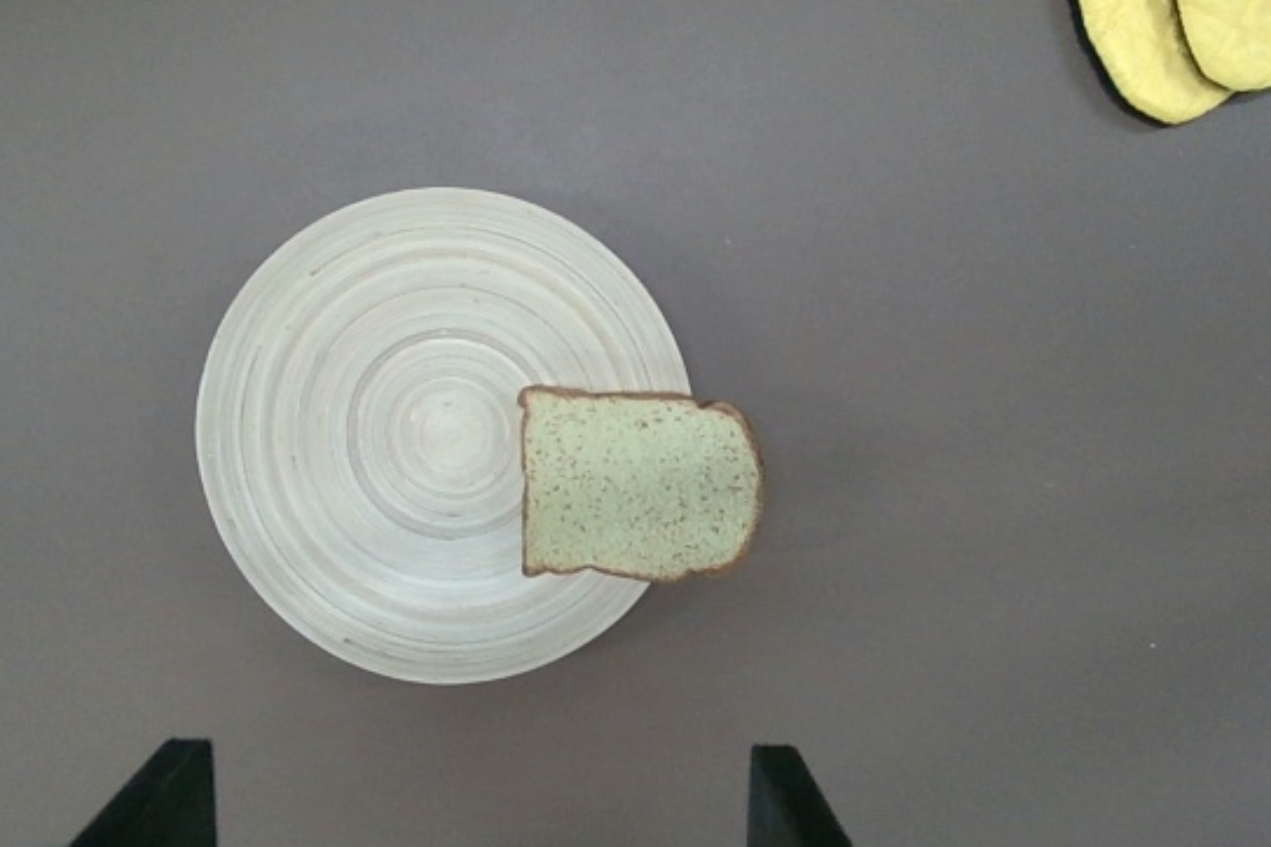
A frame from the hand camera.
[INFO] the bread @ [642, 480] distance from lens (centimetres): 52.6
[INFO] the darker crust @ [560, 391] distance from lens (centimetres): 54.6
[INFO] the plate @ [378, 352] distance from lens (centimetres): 56.2
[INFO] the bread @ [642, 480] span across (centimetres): 13.9
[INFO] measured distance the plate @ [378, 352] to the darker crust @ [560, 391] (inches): 4.6
